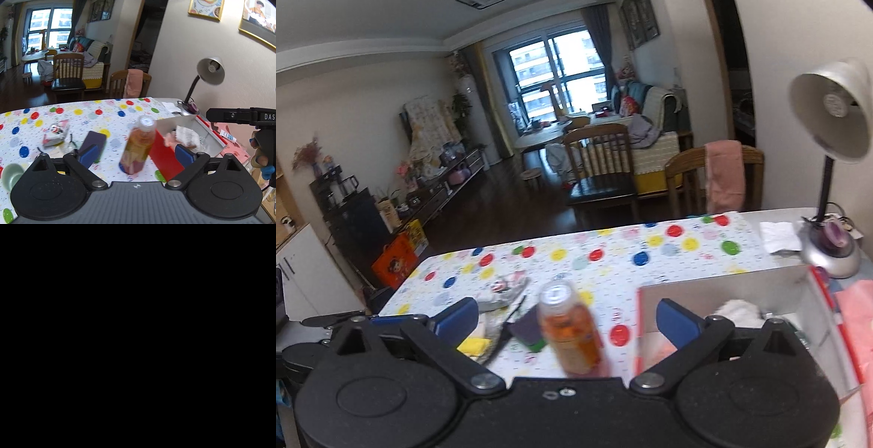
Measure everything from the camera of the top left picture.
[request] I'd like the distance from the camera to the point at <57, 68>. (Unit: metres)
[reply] About 1.424 metres.
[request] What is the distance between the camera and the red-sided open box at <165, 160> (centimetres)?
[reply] About 35.3 centimetres.
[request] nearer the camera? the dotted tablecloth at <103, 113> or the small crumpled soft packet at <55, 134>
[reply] The small crumpled soft packet.
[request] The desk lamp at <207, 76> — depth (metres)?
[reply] About 0.515 metres.
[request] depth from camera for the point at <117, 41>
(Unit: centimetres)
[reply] About 177.7 centimetres.
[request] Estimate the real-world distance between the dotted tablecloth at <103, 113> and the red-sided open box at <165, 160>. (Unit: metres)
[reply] About 0.339 metres.
